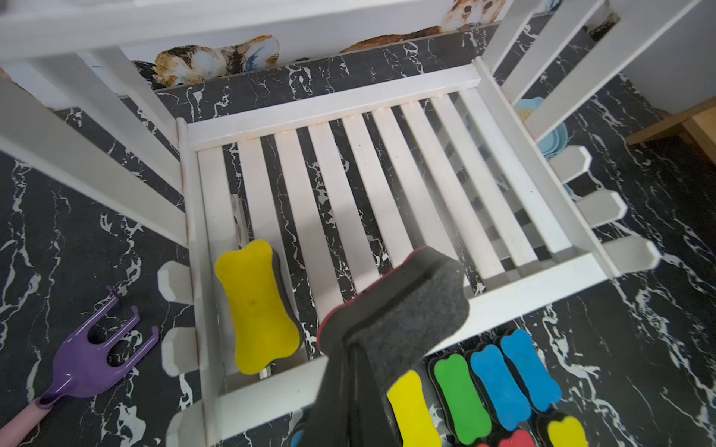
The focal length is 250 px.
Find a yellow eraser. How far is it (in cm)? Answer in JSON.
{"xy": [257, 309], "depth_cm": 14.9}
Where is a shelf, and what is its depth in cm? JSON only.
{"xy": [333, 106], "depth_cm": 21.7}
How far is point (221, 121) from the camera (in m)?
0.207
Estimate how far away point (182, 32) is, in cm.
6.4
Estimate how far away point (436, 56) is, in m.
0.450
